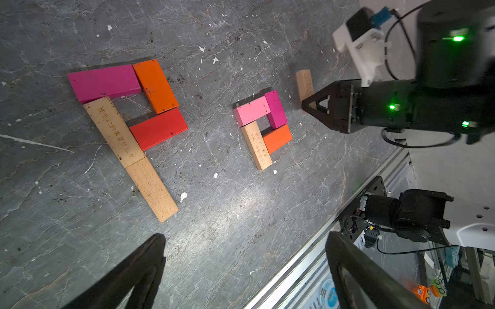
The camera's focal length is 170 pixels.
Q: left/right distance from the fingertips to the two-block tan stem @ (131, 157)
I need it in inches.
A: Left by 5.3 inches
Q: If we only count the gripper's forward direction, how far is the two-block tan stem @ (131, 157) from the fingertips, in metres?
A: 0.111 metres
